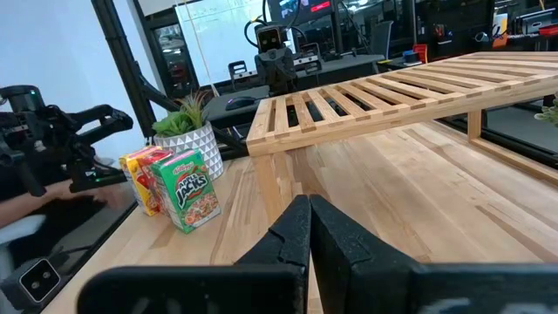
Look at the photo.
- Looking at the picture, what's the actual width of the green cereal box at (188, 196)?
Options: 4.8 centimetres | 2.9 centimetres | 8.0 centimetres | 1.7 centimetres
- 8.0 centimetres
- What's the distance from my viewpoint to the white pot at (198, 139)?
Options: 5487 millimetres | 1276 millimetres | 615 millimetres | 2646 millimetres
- 615 millimetres
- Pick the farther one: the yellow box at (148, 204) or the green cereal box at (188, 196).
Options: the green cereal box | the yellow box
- the yellow box
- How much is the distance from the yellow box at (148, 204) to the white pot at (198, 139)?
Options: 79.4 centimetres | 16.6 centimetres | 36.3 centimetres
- 16.6 centimetres
